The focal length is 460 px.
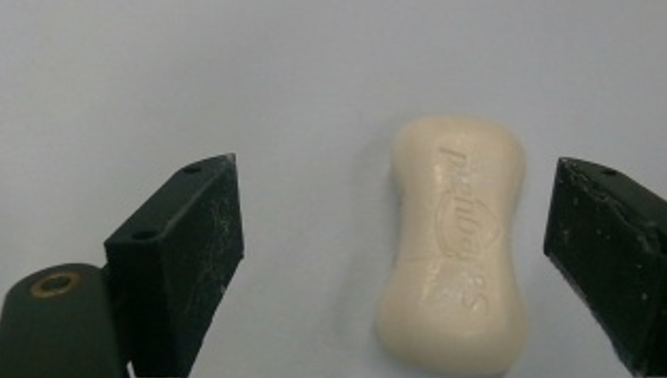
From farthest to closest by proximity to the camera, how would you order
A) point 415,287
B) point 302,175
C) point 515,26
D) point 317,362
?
point 515,26 > point 302,175 > point 317,362 > point 415,287

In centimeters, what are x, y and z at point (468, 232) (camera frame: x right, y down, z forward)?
(4.6, 1.5, 15.3)

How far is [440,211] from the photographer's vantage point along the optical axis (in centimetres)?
15.6

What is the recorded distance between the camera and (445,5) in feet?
0.725

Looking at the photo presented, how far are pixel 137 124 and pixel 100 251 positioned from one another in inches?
2.23

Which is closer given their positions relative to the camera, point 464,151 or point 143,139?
point 464,151

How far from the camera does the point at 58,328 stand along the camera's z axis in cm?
6.5

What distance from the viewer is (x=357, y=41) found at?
0.216m

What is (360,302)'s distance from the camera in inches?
6.99

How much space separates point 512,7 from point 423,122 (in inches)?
3.69

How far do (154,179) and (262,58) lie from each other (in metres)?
0.072

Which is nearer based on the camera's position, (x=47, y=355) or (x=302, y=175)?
(x=47, y=355)

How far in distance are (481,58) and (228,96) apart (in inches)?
4.61

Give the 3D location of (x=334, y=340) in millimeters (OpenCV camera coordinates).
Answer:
(1, 57, 173)

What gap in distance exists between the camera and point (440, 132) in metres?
0.168

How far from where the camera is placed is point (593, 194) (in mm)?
88

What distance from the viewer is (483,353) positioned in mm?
143

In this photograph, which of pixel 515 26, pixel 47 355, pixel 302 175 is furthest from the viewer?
pixel 515 26

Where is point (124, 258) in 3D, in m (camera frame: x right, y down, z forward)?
(-0.033, 0.011, 0.075)

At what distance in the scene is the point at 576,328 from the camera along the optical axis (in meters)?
0.171

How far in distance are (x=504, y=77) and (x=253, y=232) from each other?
0.432ft

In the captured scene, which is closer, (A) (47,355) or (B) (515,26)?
(A) (47,355)

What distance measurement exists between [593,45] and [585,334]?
5.29 inches
